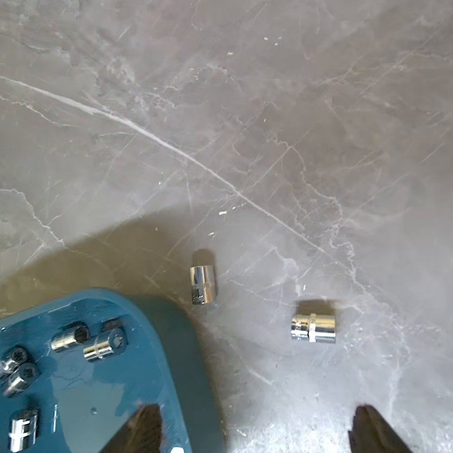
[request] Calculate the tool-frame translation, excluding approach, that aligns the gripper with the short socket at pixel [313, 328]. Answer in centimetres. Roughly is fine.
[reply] The gripper should go 4 cm to the right and 5 cm down.
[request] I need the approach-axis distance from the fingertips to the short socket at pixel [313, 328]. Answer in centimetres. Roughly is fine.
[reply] 10 cm from the fingertips.
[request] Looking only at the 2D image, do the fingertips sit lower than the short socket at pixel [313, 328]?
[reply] Yes.
